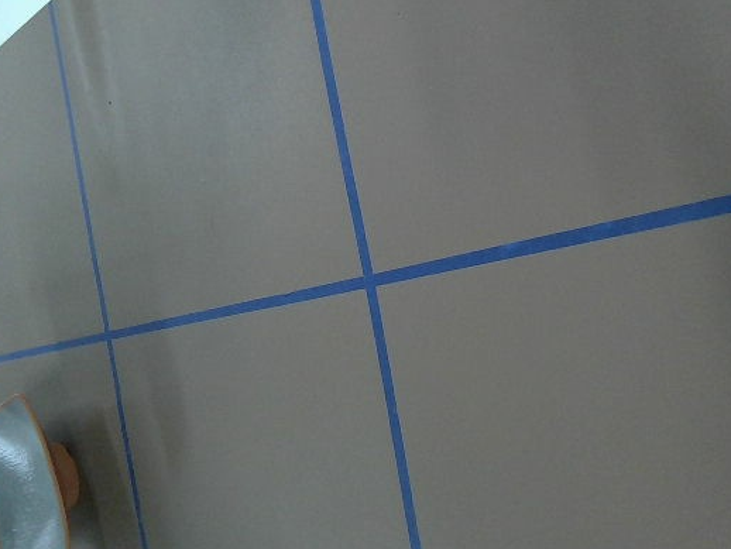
The depth of pixel (x=412, y=534) exceeds that of pixel (x=706, y=79) by 6.1 in.
Along the depth axis, pixel (x=339, y=260) lies beyond pixel (x=464, y=332) by 2.8 in.
Measured point to point, pixel (x=464, y=332) and pixel (x=339, y=260) are 5.0 in apart.
From the lens, pixel (x=405, y=57) is about 18.8 in away.
By my estimate, pixel (x=449, y=364) is 18.7 in from the camera.
